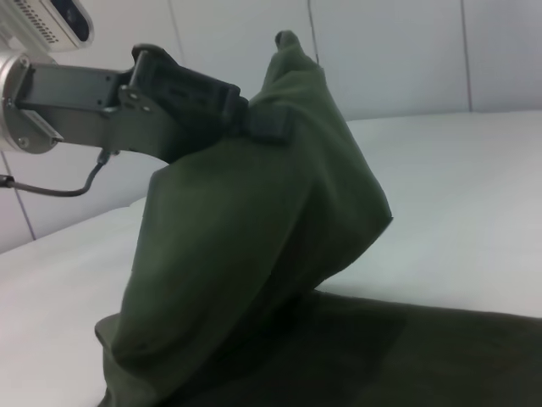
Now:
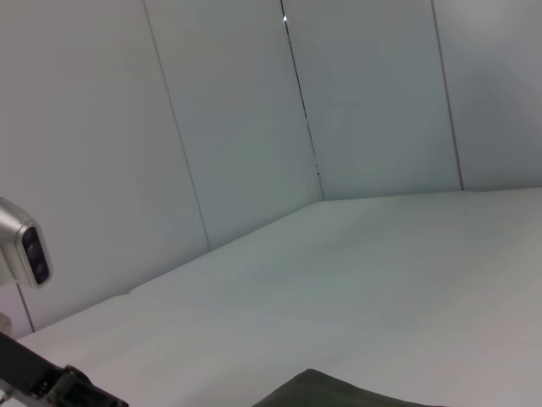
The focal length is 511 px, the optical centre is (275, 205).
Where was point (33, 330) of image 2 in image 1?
[35, 238]
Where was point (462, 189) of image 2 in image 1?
[471, 110]
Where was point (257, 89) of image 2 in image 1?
out of view
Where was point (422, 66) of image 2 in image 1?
out of view
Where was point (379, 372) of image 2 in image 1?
[378, 276]
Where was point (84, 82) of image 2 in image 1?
out of view
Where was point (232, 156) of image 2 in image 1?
[234, 71]
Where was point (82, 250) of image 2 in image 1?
[81, 161]
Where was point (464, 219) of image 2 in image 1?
[470, 138]
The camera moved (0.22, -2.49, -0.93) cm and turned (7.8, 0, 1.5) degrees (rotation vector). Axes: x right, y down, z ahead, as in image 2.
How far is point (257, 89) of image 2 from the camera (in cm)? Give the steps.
In image 1: out of view, so can't triangulate
Depth ~ 122.7 cm
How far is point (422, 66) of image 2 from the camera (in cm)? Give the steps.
In image 1: out of view, so can't triangulate
Depth ~ 105.0 cm
